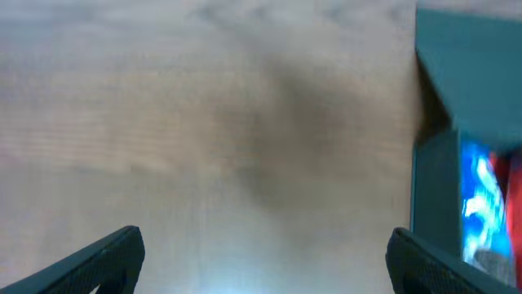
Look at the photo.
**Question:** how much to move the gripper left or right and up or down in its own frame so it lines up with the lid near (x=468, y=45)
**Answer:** It's 29.7cm right and 3.8cm up in the gripper's frame.

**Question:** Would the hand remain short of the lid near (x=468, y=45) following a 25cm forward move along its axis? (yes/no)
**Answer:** Yes

